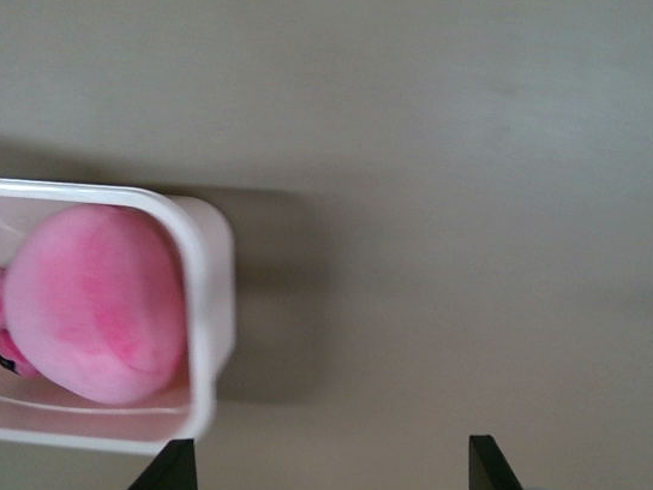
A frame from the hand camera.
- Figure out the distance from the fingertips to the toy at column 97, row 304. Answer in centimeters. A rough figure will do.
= 31
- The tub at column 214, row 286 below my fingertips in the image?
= nope
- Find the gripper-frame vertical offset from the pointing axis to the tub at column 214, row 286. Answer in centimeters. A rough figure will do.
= 2 up
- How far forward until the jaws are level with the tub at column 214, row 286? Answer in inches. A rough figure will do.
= 10
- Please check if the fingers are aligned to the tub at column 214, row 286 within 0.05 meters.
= nope
